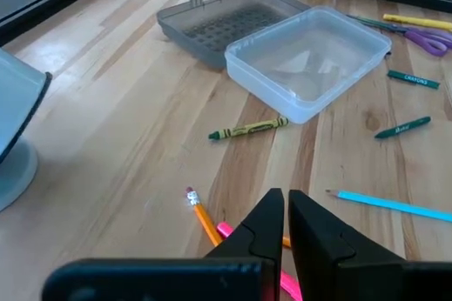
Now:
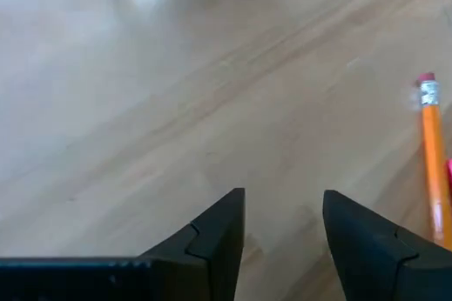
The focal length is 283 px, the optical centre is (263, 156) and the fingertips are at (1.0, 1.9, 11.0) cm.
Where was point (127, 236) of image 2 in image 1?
out of view
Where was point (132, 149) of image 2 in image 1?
out of view
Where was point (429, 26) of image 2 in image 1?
[179, 160]
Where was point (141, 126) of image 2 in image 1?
out of view
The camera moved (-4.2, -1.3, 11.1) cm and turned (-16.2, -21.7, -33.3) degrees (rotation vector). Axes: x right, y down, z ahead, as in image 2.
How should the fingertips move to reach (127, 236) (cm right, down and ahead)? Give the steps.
In image 1: out of view, so can't triangulate
Depth ≈ 11.1 cm
Right of the camera = (x − centre x) × depth ÷ focal length = (127 − 263) × 11.1 ÷ 283 = -5.3 cm
Down from the camera = (y − centre y) × depth ÷ focal length = (236 − 156) × 11.1 ÷ 283 = 3.1 cm
Offset = (right, down, depth) − fingertips = (-5.3, 3.1, 11.1) − (1.0, 1.9, 11.0) = (-6.3, 1.2, 0.1) cm
Between the fingers? no
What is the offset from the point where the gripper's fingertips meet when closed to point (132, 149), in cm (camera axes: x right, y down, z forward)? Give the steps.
In image 1: out of view, so can't triangulate
Depth ≈ 12.2 cm
Right of the camera = (x − centre x) × depth ÷ focal length = (132 − 263) × 12.2 ÷ 283 = -5.6 cm
Down from the camera = (y − centre y) × depth ÷ focal length = (149 − 156) × 12.2 ÷ 283 = -0.3 cm
Offset = (right, down, depth) − fingertips = (-5.6, -0.3, 12.2) − (1.0, 1.9, 11.0) = (-6.6, -2.2, 1.2) cm
Between the fingers? no
